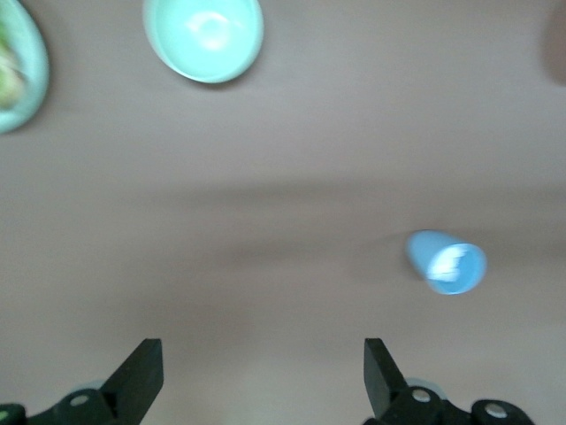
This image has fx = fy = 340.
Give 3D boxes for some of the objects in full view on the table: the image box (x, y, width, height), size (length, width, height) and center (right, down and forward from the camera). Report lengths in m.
- blue cup: [406, 230, 80, 65], [0.081, 0.079, 0.104], [0.242, 0.068, 0.529] m

